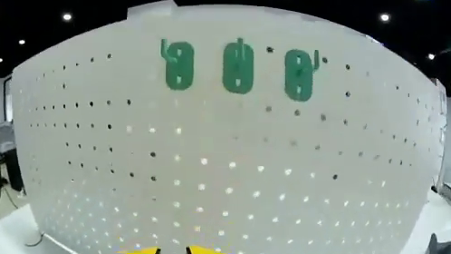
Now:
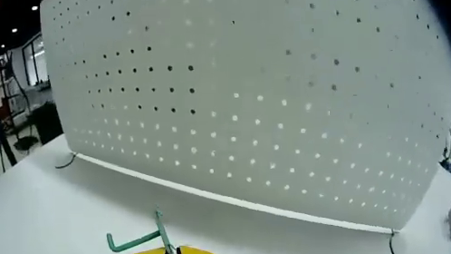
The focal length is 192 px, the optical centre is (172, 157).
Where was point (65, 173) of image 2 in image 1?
out of view
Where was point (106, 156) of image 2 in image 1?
[72, 247]
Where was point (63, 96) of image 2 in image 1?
[30, 181]
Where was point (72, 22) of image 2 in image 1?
[38, 109]
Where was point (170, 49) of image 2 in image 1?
[133, 177]
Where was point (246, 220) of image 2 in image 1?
out of view
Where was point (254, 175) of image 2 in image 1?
out of view
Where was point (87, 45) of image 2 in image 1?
[51, 143]
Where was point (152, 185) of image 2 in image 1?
out of view
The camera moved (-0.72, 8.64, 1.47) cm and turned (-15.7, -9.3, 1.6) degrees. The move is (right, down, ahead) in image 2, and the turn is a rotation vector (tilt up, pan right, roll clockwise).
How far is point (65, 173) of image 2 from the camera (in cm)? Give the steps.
Match in image 1: out of view, so can't triangulate
Depth ≈ 35.8 cm
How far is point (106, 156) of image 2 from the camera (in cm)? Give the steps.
Match in image 1: (72, 247)
Lens distortion: too large to triangulate
Depth ≈ 35.1 cm
